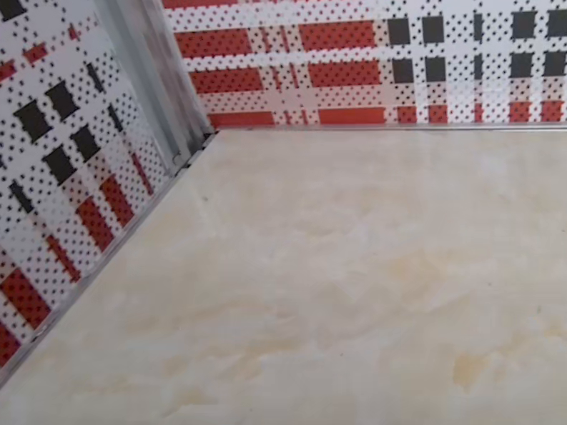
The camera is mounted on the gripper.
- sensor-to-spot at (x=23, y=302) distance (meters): 0.41
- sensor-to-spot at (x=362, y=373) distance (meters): 0.24
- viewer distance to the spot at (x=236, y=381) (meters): 0.27
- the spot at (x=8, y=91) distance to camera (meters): 0.41
